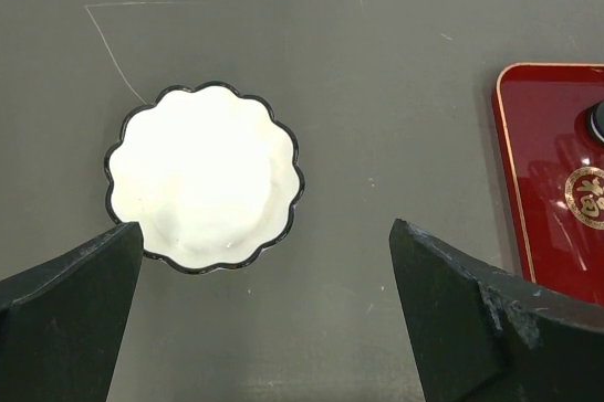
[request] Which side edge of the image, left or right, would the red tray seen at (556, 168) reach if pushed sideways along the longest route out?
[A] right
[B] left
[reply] B
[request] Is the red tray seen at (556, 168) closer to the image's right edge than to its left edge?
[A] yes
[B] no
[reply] A
